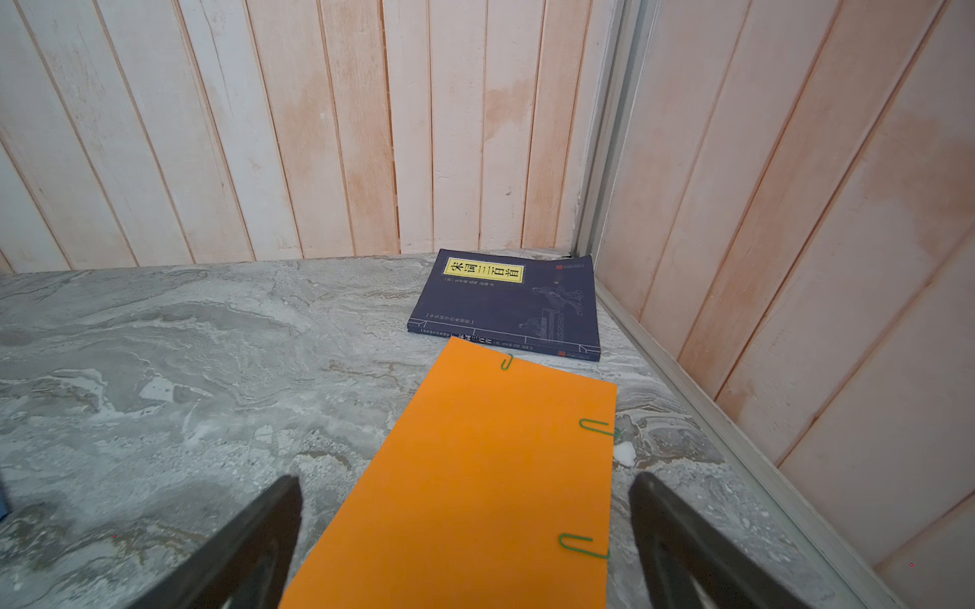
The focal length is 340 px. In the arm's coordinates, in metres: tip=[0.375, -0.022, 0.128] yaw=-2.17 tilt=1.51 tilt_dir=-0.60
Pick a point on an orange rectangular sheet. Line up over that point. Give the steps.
Orange rectangular sheet: at (475, 474)
Going straight down, the gripper lands: below the picture
Error right in the picture ≈ 0.002 m
Error up in the picture ≈ 0.082 m
Picture right, in the arm's axes = (cos(yaw), sin(yaw)) = (cos(-2.17), sin(-2.17)) = (-0.564, -0.826)
Picture up, in the arm's axes = (-sin(yaw), cos(yaw)) = (0.826, -0.564)
Move = error right · picture right + error up · picture up = 0.002 · (-0.564, -0.826) + 0.082 · (0.826, -0.564) = (0.067, -0.048) m
Goal = tip + move = (0.375, -0.022) + (0.067, -0.048) = (0.442, -0.070) m
Length of the move = √(0.067² + (-0.048)²) = 0.082 m
Lined up before moving (within 0.02 m)? 0.082 ≥ 0.02, so no
